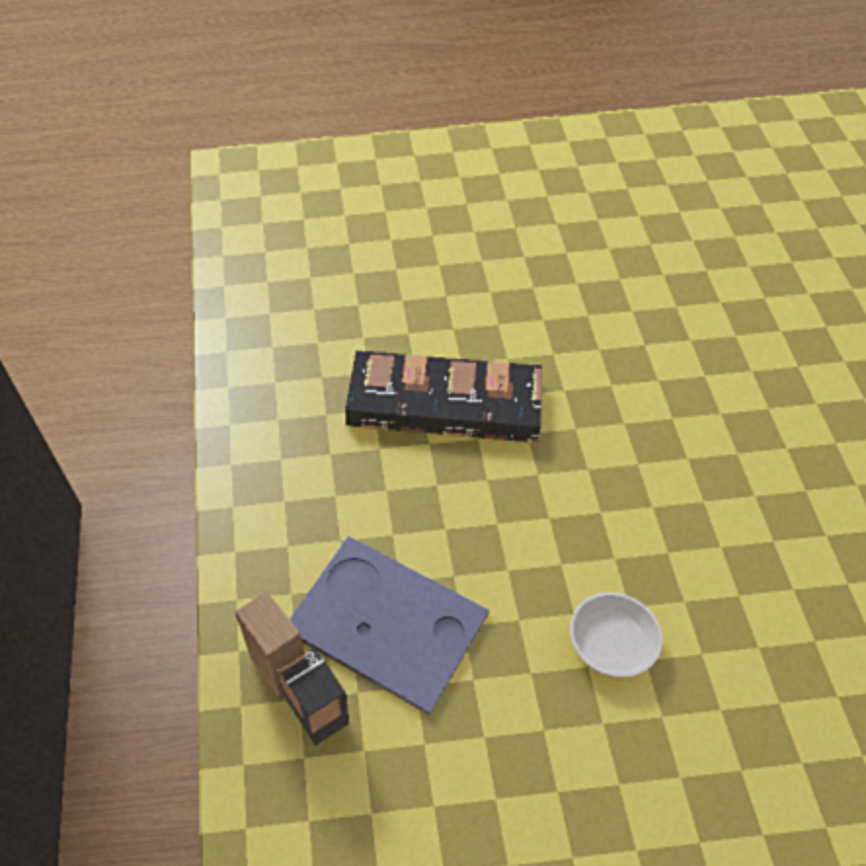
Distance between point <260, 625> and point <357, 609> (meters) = 0.119 m
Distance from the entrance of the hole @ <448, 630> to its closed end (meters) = 0.005 m
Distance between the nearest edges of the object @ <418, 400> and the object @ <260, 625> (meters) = 0.222 m
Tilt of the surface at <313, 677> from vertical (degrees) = 90 deg
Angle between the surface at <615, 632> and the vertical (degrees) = 90 deg
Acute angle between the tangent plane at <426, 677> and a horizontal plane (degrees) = 0 deg
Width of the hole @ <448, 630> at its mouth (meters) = 0.025 m
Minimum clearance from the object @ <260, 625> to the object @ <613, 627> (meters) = 0.209 m
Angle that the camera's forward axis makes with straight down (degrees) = 36 deg
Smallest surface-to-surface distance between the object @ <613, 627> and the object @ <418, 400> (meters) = 0.166 m
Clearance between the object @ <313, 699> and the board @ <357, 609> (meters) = 0.020 m
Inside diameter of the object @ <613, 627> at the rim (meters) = 0.067 m
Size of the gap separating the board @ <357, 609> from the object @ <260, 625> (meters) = 0.008 m
